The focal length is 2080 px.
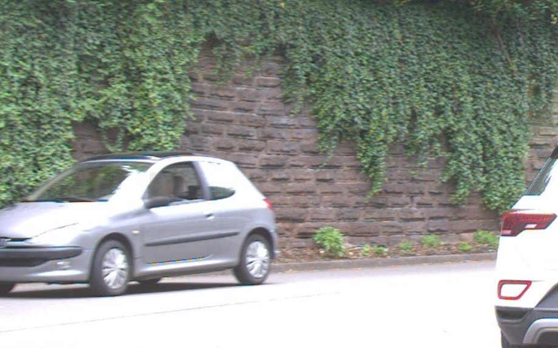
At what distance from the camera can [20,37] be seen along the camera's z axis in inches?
972

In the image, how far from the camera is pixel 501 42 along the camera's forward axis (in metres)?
31.7

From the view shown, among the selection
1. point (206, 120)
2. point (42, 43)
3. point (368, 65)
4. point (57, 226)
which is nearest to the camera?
point (57, 226)

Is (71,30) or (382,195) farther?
(382,195)

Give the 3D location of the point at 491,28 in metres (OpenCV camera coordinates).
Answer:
(3.24, -2.22, 31.58)

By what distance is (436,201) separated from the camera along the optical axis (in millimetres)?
30355

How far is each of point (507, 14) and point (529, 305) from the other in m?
21.1

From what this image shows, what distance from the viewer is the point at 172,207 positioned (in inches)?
826

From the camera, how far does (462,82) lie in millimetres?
30838

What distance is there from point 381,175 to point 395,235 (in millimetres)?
888

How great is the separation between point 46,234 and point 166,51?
639 cm

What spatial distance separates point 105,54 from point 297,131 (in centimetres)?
371

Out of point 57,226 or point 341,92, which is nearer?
point 57,226

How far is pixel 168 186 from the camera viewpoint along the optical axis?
73.3 feet

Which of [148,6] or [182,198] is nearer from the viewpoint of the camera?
[182,198]

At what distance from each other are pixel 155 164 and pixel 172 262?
143 centimetres

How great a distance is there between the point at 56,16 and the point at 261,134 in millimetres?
3966

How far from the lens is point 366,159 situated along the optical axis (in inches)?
1158

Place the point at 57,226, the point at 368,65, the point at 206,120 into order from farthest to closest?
the point at 368,65 → the point at 206,120 → the point at 57,226

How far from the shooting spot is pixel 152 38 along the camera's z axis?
86.5 feet

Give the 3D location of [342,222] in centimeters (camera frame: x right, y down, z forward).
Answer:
(89, 67, 2903)

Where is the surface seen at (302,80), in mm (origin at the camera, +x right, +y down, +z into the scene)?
(318, -1280, 28637)

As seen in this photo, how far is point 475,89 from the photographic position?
3095 cm
